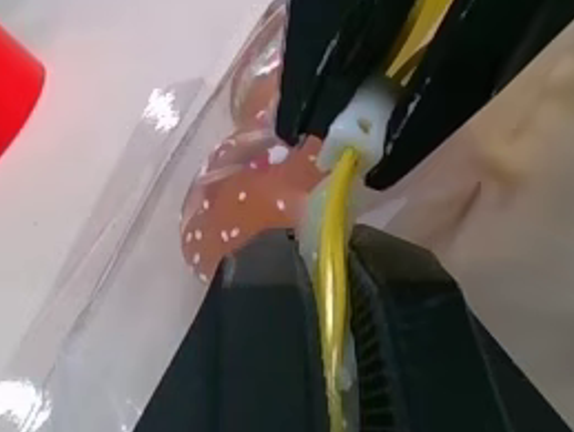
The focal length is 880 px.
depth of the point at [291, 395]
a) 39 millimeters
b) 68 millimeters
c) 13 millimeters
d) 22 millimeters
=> b)
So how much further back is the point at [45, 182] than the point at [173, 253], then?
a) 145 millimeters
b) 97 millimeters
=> b)
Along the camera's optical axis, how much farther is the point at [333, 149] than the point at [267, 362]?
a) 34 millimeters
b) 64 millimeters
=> a)
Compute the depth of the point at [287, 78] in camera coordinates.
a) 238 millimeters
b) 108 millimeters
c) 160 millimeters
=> b)
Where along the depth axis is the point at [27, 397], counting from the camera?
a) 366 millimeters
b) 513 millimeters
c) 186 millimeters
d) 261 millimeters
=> d)
